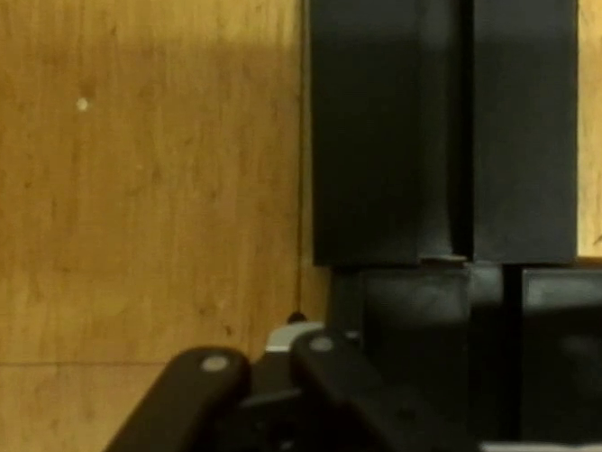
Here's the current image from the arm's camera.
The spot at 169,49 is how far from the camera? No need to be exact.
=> 17 centimetres
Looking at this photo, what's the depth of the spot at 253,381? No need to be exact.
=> 12 centimetres
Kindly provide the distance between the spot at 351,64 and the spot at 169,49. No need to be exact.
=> 5 centimetres
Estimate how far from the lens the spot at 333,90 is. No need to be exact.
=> 15 centimetres
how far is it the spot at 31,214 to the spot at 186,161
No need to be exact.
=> 4 centimetres
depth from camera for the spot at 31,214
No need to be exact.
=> 17 centimetres
